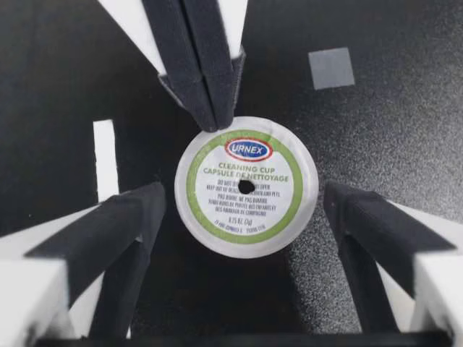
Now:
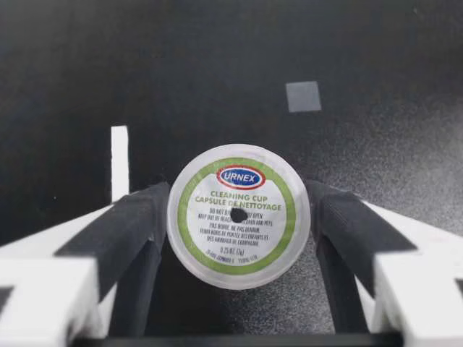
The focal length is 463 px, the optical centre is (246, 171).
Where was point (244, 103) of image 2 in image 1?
[257, 81]
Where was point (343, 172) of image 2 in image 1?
[387, 163]
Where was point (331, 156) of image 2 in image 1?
[371, 143]
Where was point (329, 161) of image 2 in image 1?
[368, 150]
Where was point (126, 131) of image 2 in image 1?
[112, 125]
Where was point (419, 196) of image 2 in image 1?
out of view
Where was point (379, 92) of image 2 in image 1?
[428, 57]
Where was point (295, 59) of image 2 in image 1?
[318, 21]
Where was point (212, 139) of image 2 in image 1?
hidden
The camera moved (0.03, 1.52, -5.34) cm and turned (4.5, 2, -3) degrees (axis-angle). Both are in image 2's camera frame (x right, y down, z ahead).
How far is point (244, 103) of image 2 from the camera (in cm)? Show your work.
Same point in image 1: (257, 81)
Lens distortion: small
With the camera's turn undone = (257, 81) rotated by (-4.5, -2, 3) degrees = (244, 119)
Disparity in y = 119 − 103 = 16 px
Pixels from centre = 119 − 171 = -52 px
Depth = (focal length × move down − pixels from centre × move ahead) ÷ disparity = (463 × 1.52 − (-52) × (-5.34)) ÷ 16 = (703.76 − 277.68) ÷ 16 = 426.08 ÷ 16 = 26.6 cm
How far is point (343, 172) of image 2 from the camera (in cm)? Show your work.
Same point in image 1: (387, 163)
Lens distortion: small
With the camera's turn undone = (387, 163) rotated by (-4.5, -2, 3) degrees = (369, 206)
Disparity in y = 206 − 172 = 34 px
Pixels from centre = 206 − 171 = 35 px
Depth = (focal length × move down − pixels from centre × move ahead) ÷ disparity = (463 × 1.52 − 35 × (-5.34)) ÷ 34 = (703.76 − (-186.9)) ÷ 34 = 890.66 ÷ 34 = 26.2 cm
